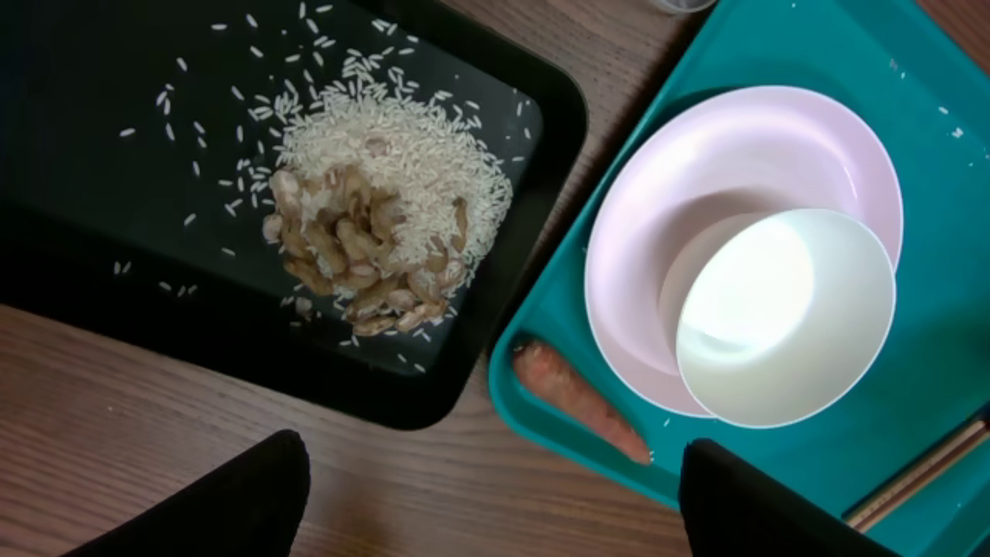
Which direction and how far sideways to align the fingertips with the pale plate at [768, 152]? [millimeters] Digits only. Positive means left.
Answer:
-147
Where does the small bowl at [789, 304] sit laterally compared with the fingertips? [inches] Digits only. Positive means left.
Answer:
-6.8
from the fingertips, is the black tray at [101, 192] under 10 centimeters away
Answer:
no
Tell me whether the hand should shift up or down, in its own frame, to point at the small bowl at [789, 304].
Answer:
down
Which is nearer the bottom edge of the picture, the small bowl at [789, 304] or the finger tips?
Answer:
the finger tips
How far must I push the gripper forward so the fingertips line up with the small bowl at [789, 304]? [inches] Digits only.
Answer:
7.4
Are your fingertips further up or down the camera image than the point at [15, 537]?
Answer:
up
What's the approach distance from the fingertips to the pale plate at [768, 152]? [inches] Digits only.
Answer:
8.0
